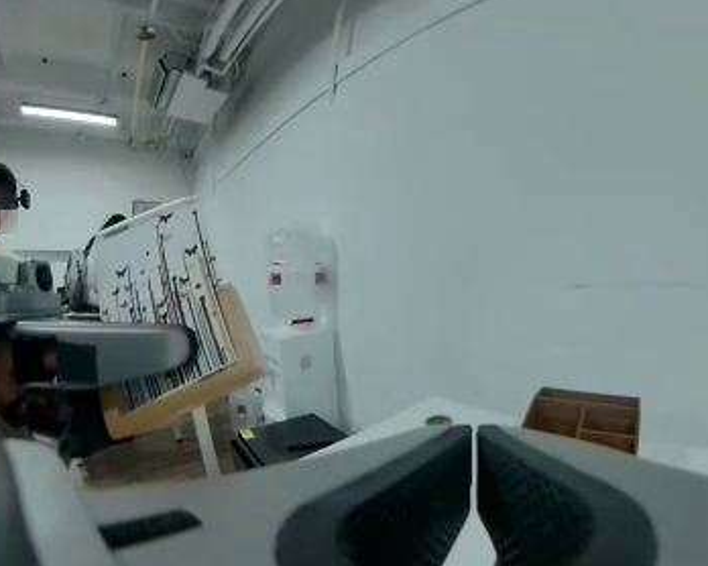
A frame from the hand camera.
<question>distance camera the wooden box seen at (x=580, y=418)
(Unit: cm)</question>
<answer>about 39.5 centimetres</answer>
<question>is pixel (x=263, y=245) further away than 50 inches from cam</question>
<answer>yes</answer>
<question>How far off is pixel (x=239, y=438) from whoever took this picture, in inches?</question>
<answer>about 47.3 inches</answer>
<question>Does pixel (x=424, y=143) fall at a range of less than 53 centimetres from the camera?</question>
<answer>no</answer>
